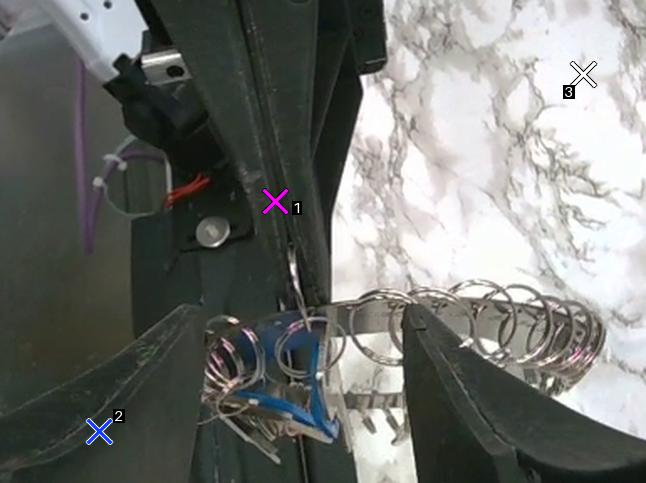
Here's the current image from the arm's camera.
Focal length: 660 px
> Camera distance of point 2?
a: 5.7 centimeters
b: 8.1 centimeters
b
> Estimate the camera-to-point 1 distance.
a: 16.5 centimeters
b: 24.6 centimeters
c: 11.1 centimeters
a
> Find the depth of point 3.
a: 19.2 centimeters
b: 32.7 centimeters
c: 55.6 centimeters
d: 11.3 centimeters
c
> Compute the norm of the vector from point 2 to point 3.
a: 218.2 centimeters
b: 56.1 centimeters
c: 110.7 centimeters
b
